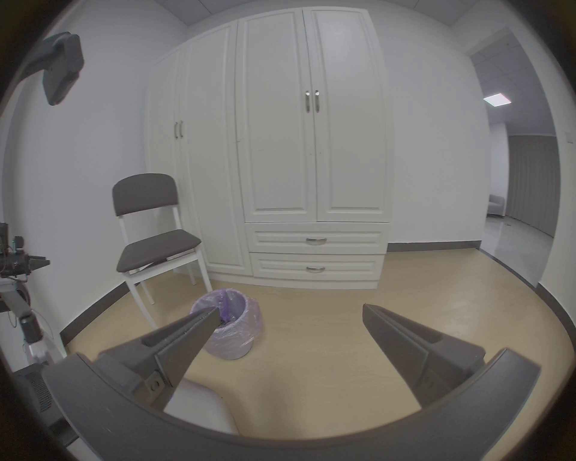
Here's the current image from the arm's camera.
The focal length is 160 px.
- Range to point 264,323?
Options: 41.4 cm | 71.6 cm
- 71.6 cm
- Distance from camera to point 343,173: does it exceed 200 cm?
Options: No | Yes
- No
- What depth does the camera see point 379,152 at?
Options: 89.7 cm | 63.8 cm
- 63.8 cm
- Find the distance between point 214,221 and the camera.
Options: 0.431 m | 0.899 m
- 0.899 m
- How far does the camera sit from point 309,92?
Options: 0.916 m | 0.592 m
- 0.592 m
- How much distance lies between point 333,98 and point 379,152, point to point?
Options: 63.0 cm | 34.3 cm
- 34.3 cm
